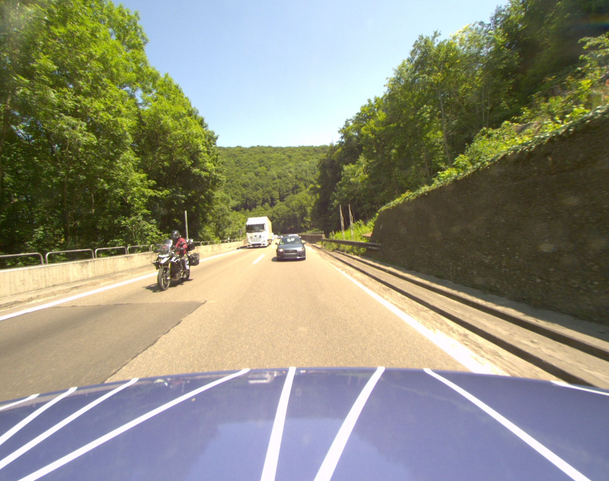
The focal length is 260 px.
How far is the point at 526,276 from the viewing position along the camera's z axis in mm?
4629

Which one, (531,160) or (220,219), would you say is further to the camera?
(220,219)

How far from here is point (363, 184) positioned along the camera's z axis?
5539 centimetres

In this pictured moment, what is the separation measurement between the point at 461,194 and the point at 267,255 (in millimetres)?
15364

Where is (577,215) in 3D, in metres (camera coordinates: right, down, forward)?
(4.04, -0.38, 4.10)

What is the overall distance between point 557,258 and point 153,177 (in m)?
37.2

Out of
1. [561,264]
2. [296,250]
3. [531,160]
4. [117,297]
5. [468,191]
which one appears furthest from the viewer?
[296,250]

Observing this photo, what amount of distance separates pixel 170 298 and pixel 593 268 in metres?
8.51

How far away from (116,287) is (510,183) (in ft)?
39.2

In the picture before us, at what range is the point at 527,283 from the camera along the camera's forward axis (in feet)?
15.0

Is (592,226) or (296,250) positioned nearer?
(592,226)

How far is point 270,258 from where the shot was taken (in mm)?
18202

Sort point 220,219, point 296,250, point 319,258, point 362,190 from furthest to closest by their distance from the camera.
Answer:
point 362,190
point 220,219
point 319,258
point 296,250

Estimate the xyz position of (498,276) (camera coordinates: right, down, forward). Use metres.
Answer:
(3.67, 0.69, 5.21)

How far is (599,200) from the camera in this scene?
385 centimetres

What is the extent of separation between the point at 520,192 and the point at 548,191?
2.04 ft

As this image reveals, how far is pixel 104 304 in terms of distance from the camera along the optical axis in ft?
21.9

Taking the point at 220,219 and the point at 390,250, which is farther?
the point at 220,219

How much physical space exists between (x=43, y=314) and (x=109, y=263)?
17.1 ft

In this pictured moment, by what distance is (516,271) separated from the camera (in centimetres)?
486

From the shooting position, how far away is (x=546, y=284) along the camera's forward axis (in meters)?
4.24

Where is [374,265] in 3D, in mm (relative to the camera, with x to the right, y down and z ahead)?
(2863, 1039, 11127)

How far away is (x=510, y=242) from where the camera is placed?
16.8ft
